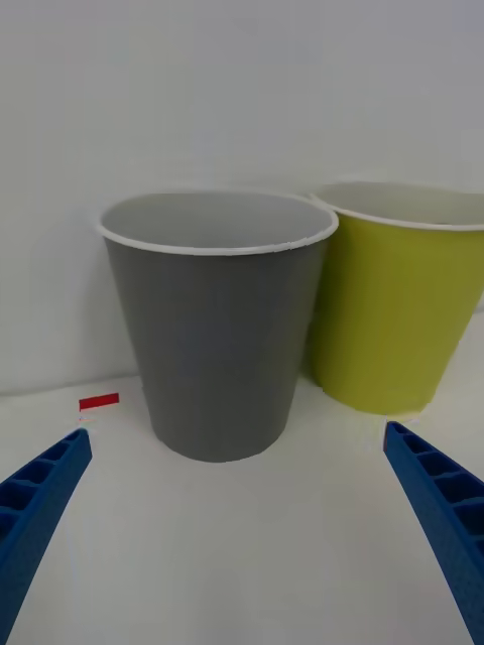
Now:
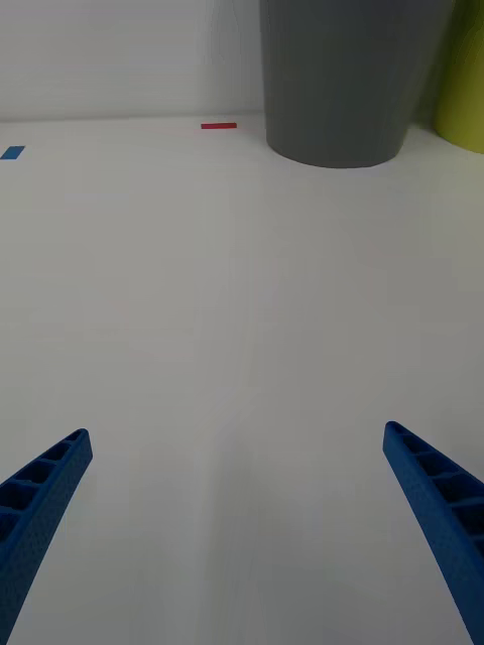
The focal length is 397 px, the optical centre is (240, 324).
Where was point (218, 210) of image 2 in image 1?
[98, 578]
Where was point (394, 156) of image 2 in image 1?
[284, 428]
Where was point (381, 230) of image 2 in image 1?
[288, 578]
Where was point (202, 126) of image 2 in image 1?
[80, 404]
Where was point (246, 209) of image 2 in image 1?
[133, 567]
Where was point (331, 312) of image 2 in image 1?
out of view
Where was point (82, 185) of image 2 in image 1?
out of view
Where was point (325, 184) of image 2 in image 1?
[219, 496]
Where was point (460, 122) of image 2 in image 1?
[337, 382]
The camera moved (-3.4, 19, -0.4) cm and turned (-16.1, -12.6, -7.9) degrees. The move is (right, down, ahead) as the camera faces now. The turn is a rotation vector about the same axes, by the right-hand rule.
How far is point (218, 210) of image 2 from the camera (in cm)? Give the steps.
Match in image 1: (98, 578)
Lens distortion: small
Corrected for the turn = (98, 578) rotated by (16.1, 12.6, 7.9) degrees = (181, 421)
Parallax in y = 421 - 210 = 211 px
Pixels from centre = 421 - 324 = 97 px
Depth = (focal length * move down - pixels from centre * move ahead) / parallax = (397 * 19 - 97 * (-0.4)) / 211 = (7543 - (-38.8)) / 211 = 7581.8 / 211 = 35.9 cm
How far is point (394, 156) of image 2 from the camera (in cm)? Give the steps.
Match in image 1: (284, 428)
Lens distortion: small
Corrected for the turn = (284, 428) rotated by (16.1, 12.6, 7.9) degrees = (366, 327)
Parallax in y = 327 - 156 = 171 px
Pixels from centre = 327 - 324 = 3 px
Depth = (focal length * move down - pixels from centre * move ahead) / parallax = (397 * 19 - 3 * (-0.4)) / 171 = (7543 - (-1.2)) / 171 = 7544.2 / 171 = 44.1 cm
